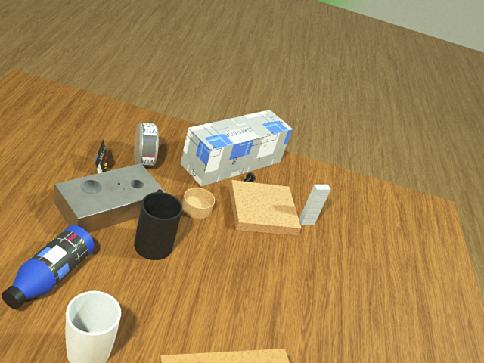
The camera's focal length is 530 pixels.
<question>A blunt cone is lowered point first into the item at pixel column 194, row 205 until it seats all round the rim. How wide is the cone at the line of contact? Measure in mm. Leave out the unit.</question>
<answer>55</answer>
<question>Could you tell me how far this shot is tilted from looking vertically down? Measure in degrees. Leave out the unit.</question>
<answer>53</answer>
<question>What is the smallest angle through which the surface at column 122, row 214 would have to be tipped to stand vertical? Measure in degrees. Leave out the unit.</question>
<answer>0</answer>
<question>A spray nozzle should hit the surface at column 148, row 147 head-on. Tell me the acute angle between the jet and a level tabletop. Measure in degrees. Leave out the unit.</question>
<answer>31</answer>
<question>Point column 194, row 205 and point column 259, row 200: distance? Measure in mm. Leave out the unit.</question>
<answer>125</answer>
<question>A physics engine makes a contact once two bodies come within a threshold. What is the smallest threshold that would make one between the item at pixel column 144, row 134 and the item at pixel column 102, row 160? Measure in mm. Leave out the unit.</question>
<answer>58</answer>
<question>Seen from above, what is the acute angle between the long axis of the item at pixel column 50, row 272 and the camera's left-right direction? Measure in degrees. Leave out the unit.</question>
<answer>65</answer>
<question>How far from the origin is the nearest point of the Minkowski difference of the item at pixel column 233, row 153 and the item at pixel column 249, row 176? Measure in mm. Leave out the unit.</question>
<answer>13</answer>
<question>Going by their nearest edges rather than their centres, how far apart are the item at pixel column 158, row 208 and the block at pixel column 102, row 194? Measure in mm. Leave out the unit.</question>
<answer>9</answer>
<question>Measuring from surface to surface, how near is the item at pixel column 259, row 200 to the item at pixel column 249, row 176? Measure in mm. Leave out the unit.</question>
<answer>6</answer>
